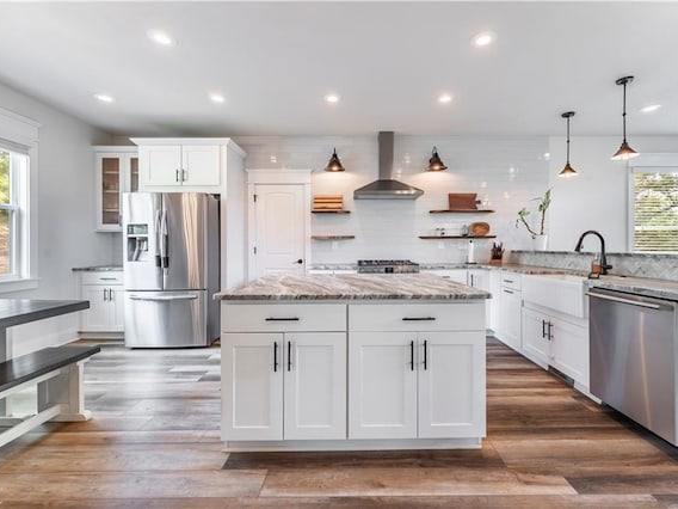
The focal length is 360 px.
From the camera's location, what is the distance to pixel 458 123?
4464 millimetres

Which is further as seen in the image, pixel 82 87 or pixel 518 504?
pixel 82 87

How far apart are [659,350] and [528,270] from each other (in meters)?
1.82

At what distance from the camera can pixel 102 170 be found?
4.82 meters

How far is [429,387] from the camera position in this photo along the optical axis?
1.90 meters

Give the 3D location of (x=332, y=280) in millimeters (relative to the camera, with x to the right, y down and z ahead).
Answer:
(-41, 177, 2499)

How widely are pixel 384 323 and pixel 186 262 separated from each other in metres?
2.97

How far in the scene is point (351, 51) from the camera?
2764 mm

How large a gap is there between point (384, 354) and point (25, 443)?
2.14 meters

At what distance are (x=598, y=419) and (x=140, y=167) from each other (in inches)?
200

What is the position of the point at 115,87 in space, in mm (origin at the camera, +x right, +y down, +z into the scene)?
(-2130, -1592, 3550)

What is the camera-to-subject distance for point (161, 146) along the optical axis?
4.44 meters

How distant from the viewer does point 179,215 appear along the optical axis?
162 inches

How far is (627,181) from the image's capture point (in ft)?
16.4

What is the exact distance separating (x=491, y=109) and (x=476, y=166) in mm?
1207

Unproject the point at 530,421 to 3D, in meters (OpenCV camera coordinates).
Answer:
(1.25, 1.08, 2.30)

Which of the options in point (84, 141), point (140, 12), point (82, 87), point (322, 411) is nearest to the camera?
point (322, 411)

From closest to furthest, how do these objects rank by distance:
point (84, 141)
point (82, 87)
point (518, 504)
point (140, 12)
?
point (518, 504)
point (140, 12)
point (82, 87)
point (84, 141)

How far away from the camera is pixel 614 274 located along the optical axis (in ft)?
9.52

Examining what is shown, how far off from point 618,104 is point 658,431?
3.39m

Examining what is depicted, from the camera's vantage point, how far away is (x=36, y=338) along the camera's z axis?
393 cm

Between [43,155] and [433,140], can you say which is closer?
[43,155]
